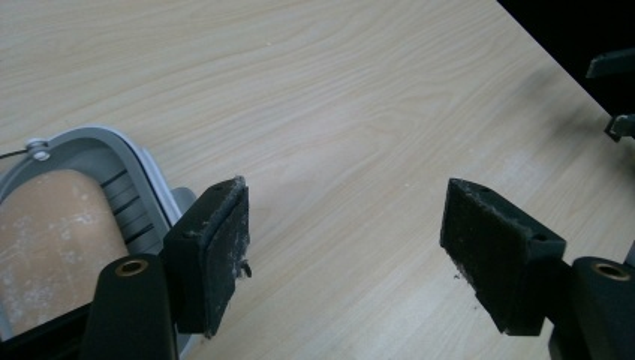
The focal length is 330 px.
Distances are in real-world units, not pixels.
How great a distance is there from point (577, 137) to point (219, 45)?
0.418 m

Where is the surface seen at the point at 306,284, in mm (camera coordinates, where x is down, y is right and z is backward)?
(70, -6, -215)

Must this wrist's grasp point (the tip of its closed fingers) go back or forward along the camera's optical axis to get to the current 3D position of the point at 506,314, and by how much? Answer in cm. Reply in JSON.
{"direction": "back", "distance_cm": 4.1}

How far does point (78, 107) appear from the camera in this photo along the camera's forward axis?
219mm

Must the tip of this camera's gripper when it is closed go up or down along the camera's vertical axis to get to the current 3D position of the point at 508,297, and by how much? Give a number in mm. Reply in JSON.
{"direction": "down", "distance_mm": 20}

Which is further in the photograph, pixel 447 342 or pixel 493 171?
pixel 493 171

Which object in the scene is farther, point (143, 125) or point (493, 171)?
point (493, 171)

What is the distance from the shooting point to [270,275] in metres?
0.211

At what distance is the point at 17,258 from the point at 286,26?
0.899ft

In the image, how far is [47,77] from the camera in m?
0.220

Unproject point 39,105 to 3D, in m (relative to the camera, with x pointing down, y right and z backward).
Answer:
(-0.048, -0.182, -0.211)

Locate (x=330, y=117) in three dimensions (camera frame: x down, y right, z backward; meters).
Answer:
(-0.054, 0.012, -0.283)

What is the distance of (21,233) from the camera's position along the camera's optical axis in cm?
14.0

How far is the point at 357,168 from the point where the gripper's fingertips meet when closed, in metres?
0.159

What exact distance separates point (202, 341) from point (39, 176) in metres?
0.120

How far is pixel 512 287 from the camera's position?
70mm

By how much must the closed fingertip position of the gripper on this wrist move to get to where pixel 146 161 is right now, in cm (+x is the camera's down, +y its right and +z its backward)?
(-1.6, -9.6, -5.0)

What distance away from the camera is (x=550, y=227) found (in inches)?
11.97

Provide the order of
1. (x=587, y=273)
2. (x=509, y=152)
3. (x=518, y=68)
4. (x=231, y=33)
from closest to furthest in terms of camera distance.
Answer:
1. (x=587, y=273)
2. (x=231, y=33)
3. (x=509, y=152)
4. (x=518, y=68)

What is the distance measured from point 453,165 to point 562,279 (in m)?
0.252

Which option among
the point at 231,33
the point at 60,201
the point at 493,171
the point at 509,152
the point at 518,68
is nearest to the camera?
the point at 60,201

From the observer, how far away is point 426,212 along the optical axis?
0.271m

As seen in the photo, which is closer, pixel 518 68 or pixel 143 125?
pixel 143 125

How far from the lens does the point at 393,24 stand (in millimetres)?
375

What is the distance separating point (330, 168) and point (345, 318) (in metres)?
0.111

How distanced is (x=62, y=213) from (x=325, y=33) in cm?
27.5

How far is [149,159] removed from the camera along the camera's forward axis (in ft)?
0.541
